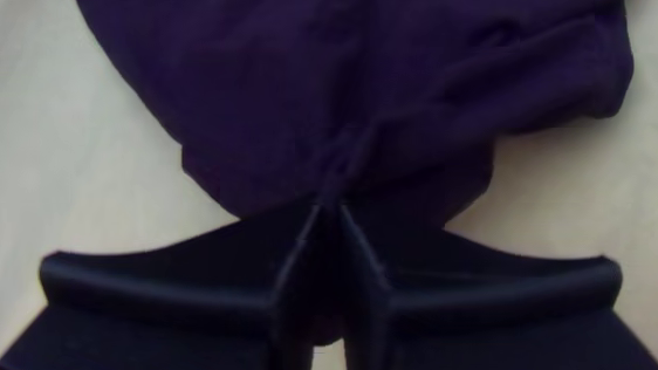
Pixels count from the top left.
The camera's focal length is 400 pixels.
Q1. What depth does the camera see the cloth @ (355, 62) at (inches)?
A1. It's roughly 7.0 inches from the lens.

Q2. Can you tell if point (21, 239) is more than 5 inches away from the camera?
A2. Yep

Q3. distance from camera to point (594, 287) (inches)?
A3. It's roughly 1.6 inches from the lens.

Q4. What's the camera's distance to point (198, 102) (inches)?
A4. It's about 7.5 inches away.

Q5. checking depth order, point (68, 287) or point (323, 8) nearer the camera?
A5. point (68, 287)

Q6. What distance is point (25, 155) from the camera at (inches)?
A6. Somewhere near 8.9 inches.

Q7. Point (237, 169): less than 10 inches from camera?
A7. Yep

